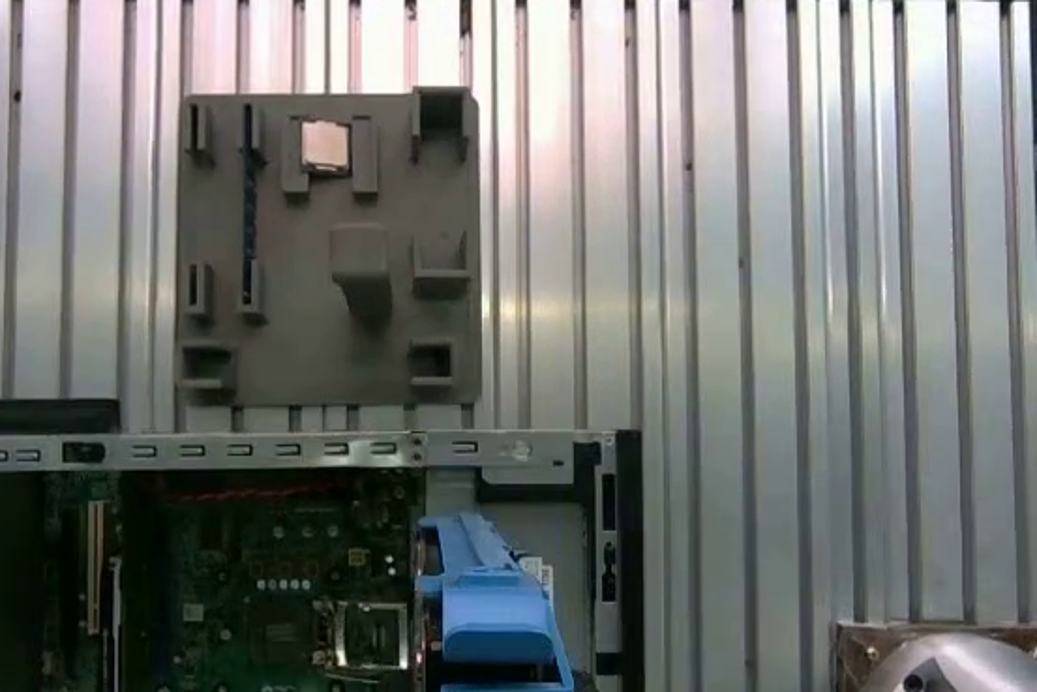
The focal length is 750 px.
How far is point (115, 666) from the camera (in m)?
0.420
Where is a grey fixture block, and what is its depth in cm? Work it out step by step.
Location: (330, 205)
Edge pixels: (327, 95), (330, 401)
Span in the image = sqrt((330 - 327)**2 + (401 - 95)**2) = 306 px
True span ~ 21.4 cm
Depth = focal length * true span / span in the image = 750 * 21.4 / 306 = 52.5 cm
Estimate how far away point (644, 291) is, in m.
0.529
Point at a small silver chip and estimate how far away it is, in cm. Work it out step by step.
Location: (327, 139)
Edge pixels: (326, 120), (326, 173)
Span in the image = 173 - 120 = 53 px
True span ~ 3.6 cm
Depth = focal length * true span / span in the image = 750 * 3.6 / 53 = 50.9 cm
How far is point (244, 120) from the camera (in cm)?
49.0
